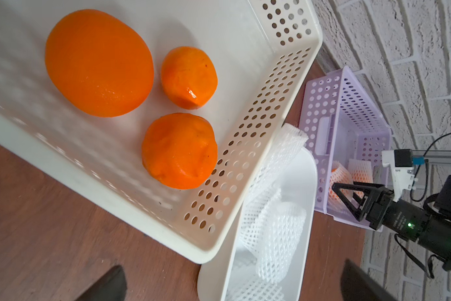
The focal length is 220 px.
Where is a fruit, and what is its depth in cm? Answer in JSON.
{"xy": [188, 72], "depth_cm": 22.1}
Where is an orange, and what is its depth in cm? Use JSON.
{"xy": [97, 54], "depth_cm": 16.0}
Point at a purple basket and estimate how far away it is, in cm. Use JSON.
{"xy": [334, 107], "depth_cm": 38.4}
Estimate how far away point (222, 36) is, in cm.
30.6
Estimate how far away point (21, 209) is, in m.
0.18
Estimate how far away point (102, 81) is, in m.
0.16
